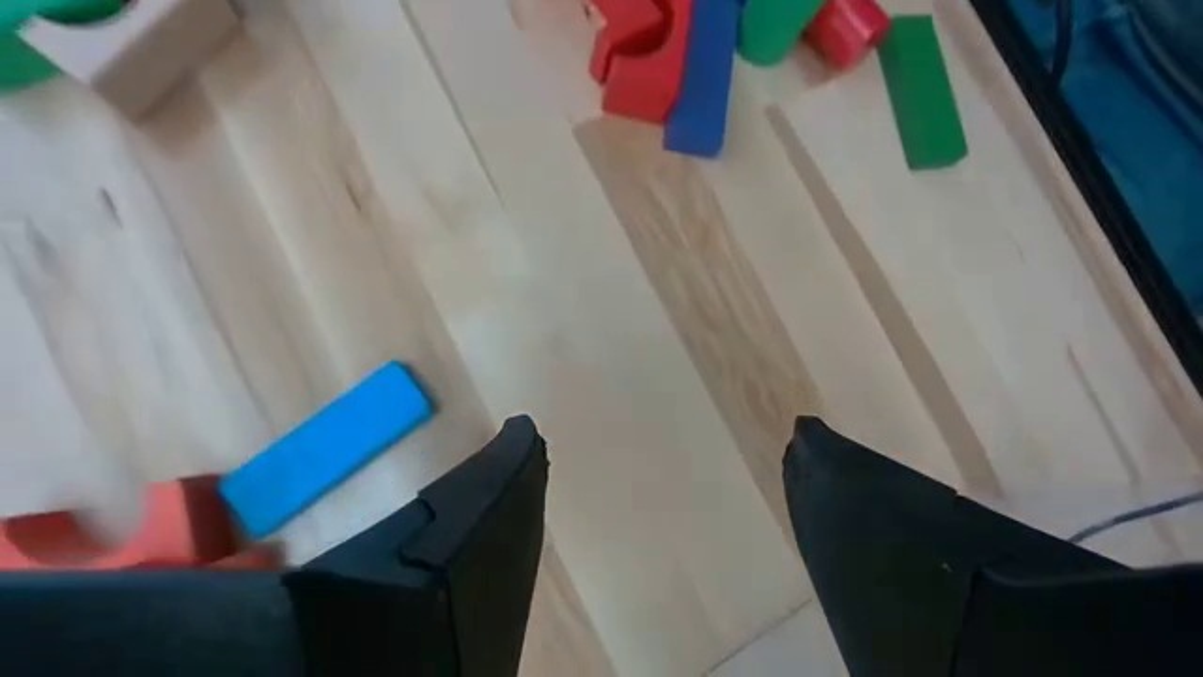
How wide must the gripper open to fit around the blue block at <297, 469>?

24mm.

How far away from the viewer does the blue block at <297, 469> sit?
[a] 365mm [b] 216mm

b

